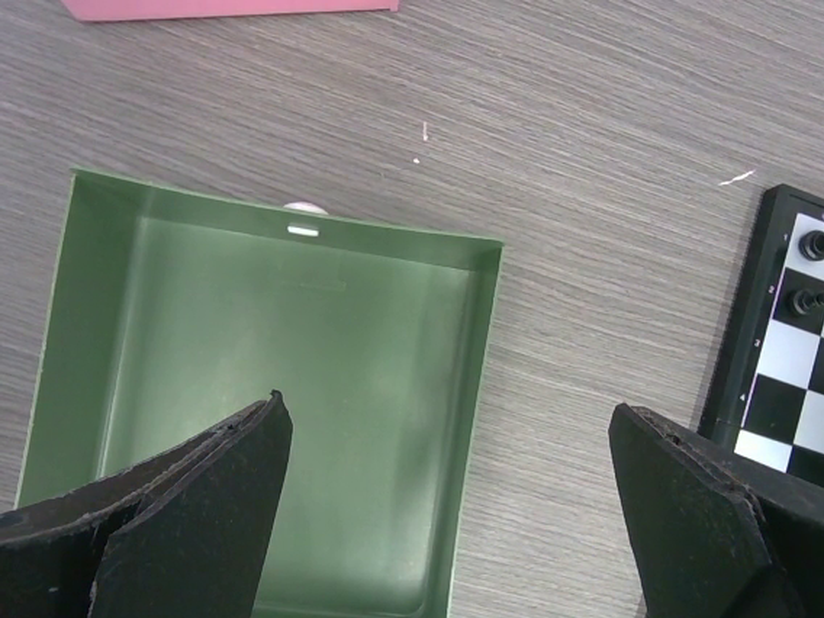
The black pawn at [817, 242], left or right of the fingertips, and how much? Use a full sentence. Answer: Taken left-right from the claw, the black pawn at [817, 242] is located 20.3 cm to the right.
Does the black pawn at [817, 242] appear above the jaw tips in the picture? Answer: Yes.
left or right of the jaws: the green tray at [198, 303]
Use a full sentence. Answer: To grasp the green tray, the jaws have to slide left.
